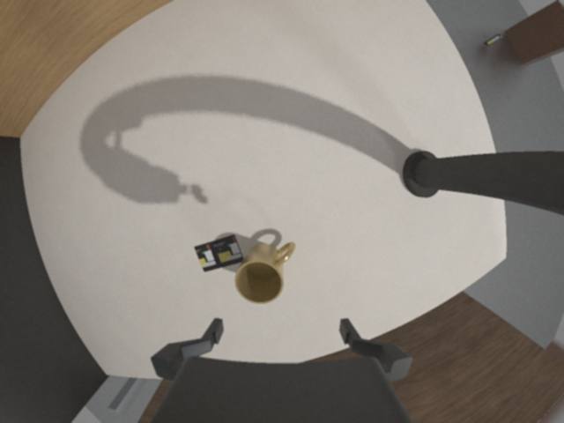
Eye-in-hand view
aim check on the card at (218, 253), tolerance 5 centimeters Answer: no
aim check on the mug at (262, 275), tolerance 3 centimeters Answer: no
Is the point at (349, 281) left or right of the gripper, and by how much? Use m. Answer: right 0.129 meters
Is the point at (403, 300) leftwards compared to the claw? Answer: no
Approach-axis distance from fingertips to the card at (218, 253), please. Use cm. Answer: about 25.5 centimeters
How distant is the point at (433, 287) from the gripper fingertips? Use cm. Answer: about 43.9 centimeters
